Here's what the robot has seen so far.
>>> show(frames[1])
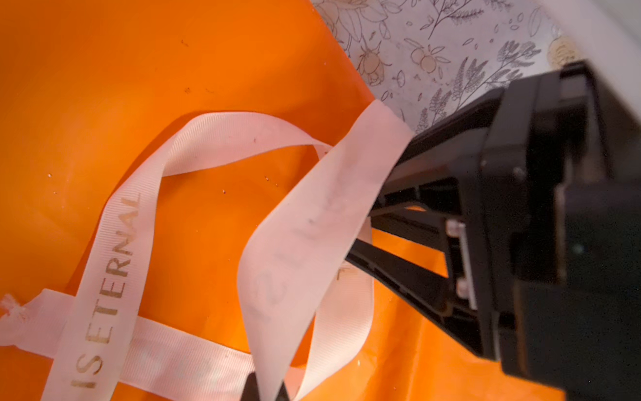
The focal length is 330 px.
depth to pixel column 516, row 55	24.0 cm
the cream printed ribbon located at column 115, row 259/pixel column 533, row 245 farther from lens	the cream printed ribbon located at column 115, row 259
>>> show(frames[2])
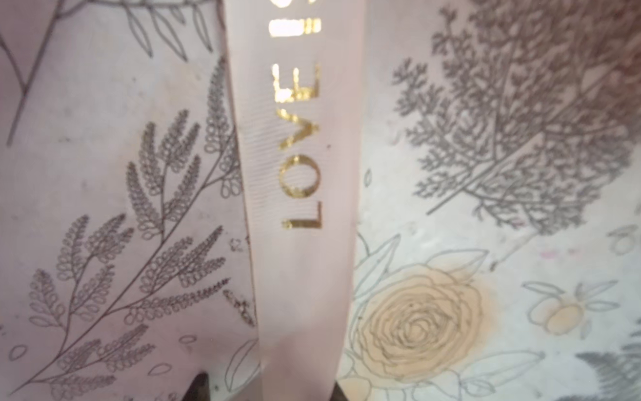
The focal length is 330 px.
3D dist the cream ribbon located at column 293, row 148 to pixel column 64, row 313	6.9 cm
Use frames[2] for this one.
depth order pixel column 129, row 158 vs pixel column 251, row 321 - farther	pixel column 251, row 321
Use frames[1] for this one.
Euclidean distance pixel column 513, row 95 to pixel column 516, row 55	15.3 cm
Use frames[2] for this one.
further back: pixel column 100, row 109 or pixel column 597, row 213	pixel column 597, row 213
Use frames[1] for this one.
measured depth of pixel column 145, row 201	13.2 cm
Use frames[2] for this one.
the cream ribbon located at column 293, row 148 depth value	7.1 cm
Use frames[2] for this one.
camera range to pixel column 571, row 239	9.7 cm
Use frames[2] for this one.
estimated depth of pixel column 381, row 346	9.9 cm
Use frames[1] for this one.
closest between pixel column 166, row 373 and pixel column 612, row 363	pixel column 612, row 363
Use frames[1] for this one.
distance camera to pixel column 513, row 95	11.5 cm
